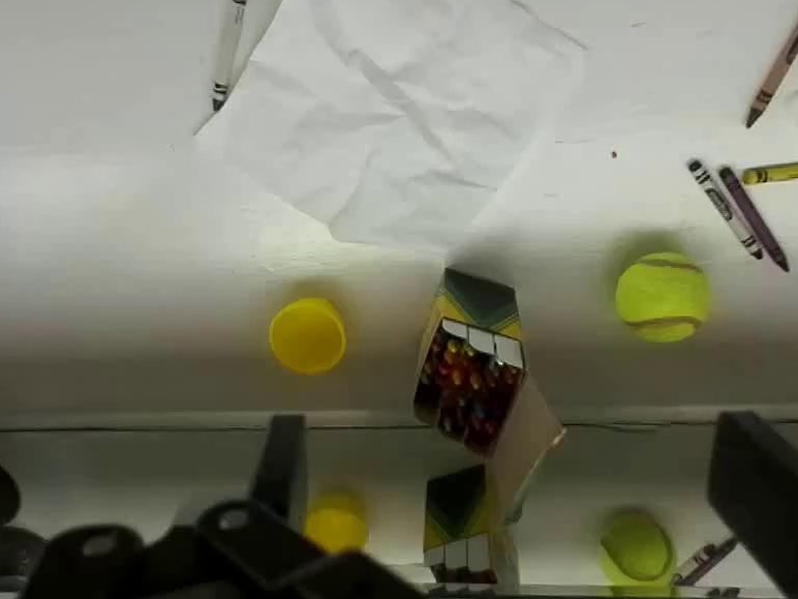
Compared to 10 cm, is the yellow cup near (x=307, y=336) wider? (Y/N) N
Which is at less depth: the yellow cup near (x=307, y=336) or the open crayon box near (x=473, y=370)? the open crayon box
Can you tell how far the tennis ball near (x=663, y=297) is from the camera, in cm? 51.0 cm
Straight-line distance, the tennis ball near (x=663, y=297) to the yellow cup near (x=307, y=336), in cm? 26.1 cm
